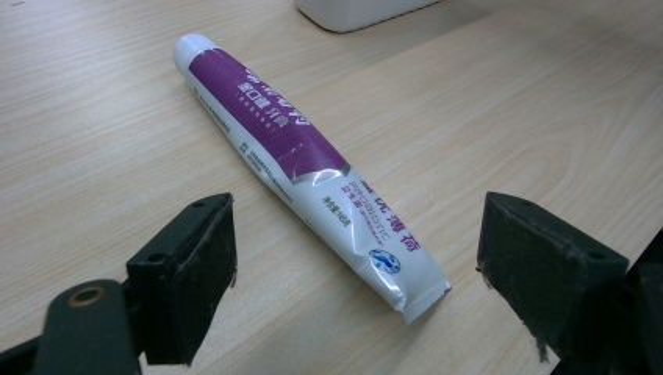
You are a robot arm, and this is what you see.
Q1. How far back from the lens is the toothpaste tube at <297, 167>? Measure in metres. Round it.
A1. 0.15 metres

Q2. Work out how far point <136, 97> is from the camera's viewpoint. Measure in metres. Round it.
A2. 0.21 metres

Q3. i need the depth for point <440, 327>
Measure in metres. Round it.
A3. 0.14 metres

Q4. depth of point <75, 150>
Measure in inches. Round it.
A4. 7 inches

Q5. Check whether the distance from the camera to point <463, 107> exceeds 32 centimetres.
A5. No

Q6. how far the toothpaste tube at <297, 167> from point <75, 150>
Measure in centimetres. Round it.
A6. 12 centimetres

